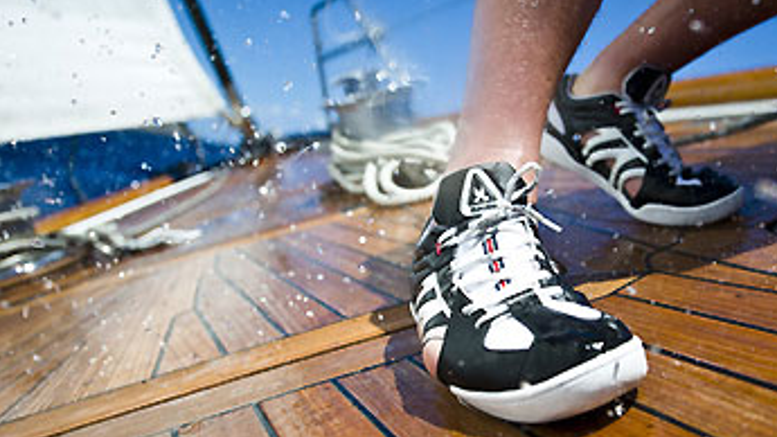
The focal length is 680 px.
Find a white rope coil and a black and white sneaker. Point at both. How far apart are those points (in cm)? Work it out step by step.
White rope coil: pixel (393, 163), depth ≈ 141.4 cm
Black and white sneaker: pixel (512, 307), depth ≈ 52.1 cm
Offset in the image plane ≈ 33.7 cm
Depth offset = 141.4 - 52.1 = 89.3 cm
Total distance = sqrt(offset in the image plane^2 + depth offset^2) = sqrt(33.7^2 + 89.3^2) = 95.4 cm
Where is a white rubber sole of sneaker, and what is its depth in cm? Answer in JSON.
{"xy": [647, 210], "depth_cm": 84.1}
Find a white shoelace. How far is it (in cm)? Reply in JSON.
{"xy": [505, 253], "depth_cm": 54.9}
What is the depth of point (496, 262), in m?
0.545
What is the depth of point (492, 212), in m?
0.565
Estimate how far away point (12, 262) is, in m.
1.467
